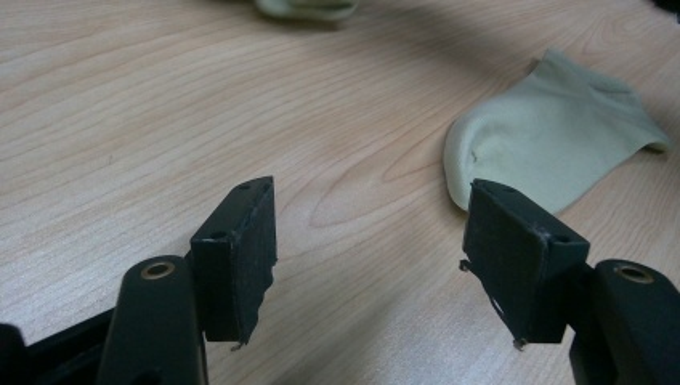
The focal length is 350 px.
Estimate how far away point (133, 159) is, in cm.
12.7
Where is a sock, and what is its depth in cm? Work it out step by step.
Location: (546, 137)
Edges: (505, 92), (579, 195)
Apparent size = √((579 − 505)² + (195 − 92)²) = 127 px
True size ≈ 7.1 cm
Depth = focal length × true size / apparent size = 350 × 7.1 / 127 = 19.6 cm
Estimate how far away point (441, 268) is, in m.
0.13
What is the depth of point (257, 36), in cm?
18.5
